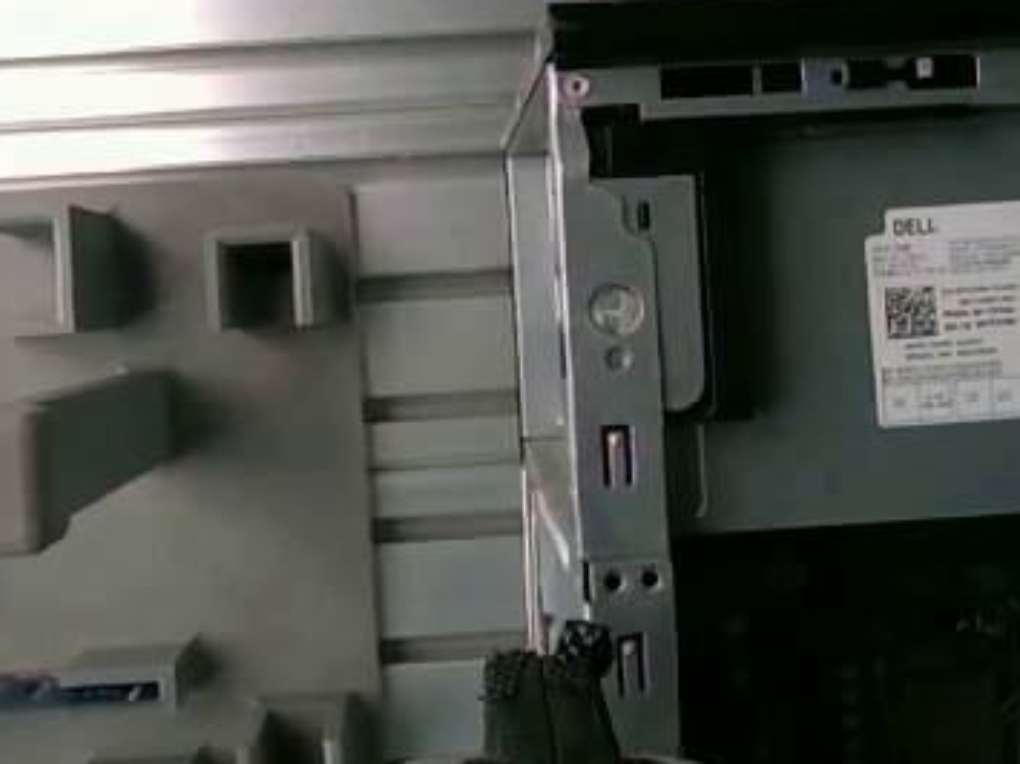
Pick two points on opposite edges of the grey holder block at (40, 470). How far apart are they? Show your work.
Real size: about 3.0 cm
Edge pixels: (25, 402), (56, 542)
Size in pixels = sqrt((56 - 25)^2 + (542 - 402)^2) = 143 px
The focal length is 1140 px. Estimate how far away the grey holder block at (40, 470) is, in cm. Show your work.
Distance = focal length * real size / size in pixels = 1140 * 3.0 / 143 = 23.9 cm
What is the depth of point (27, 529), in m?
0.229
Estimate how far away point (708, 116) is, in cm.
21.3
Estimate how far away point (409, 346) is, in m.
0.378
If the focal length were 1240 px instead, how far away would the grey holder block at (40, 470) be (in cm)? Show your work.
Distance = focal length * real size / size in pixels = 1240 * 3.0 / 143 = 26.0 cm
